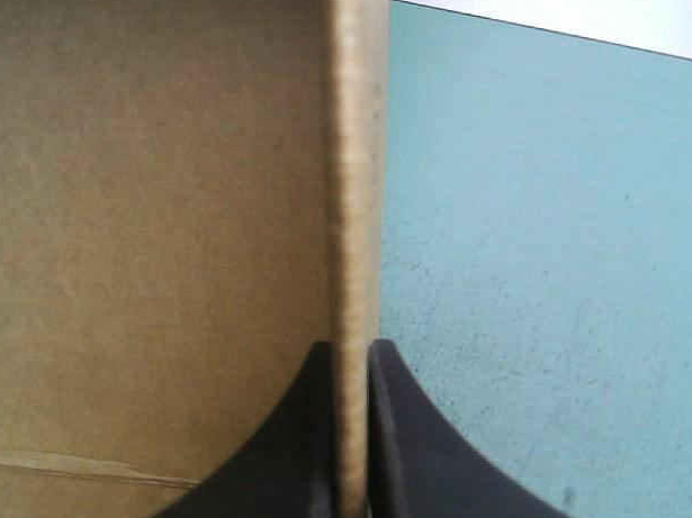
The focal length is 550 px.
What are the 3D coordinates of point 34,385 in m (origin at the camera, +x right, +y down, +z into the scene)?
(-0.109, 0.044, 0.198)

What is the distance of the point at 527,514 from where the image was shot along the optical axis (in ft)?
0.21

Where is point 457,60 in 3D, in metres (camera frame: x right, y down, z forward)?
(0.096, -0.171, 0.473)

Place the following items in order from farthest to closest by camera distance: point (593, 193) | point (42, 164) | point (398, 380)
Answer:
1. point (593, 193)
2. point (42, 164)
3. point (398, 380)

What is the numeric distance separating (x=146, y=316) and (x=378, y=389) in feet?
0.37

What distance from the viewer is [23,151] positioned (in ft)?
0.55

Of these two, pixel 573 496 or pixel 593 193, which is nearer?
pixel 573 496

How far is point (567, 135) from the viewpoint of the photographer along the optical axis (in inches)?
17.51

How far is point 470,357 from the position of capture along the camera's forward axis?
1.279 feet

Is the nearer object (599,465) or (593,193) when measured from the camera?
(599,465)

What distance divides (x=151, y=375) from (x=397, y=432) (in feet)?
0.43

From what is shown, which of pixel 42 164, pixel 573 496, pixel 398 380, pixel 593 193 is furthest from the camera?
pixel 593 193

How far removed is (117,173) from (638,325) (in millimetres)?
361

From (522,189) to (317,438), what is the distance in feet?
1.26

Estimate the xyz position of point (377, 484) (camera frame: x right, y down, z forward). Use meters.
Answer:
(0.005, 0.034, 0.087)

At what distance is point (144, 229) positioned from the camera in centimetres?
17.4

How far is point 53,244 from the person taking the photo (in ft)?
0.58

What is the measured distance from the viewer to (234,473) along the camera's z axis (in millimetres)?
74

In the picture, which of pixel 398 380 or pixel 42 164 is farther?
pixel 42 164

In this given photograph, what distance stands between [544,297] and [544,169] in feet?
0.34

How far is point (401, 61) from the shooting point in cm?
47.4

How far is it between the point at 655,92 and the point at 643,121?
0.105 feet

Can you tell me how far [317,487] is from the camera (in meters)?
0.07
